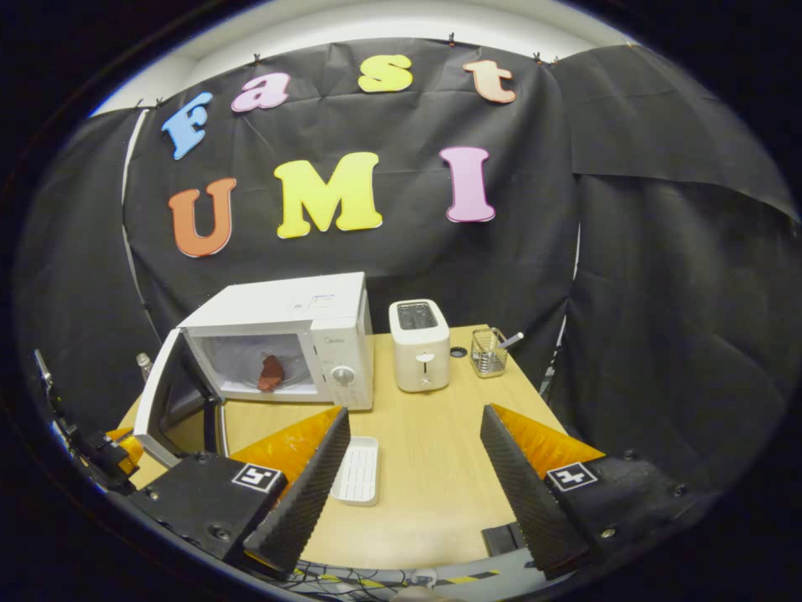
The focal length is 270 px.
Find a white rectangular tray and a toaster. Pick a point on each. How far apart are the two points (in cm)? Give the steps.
White rectangular tray: pixel (357, 471), depth ~ 38.4 cm
Toaster: pixel (418, 345), depth ~ 56.2 cm
Offset in the image plane ~ 25.9 cm
Depth offset = 56.2 - 38.4 = 17.8 cm
Total distance = sqrt(offset in the image plane**2 + depth offset**2) = sqrt(25.9**2 + 17.8**2) = 31.4 cm
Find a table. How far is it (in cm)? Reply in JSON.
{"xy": [436, 435], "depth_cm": 48.3}
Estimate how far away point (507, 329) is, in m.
1.047
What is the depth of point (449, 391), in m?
0.615
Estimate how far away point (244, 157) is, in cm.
67.2
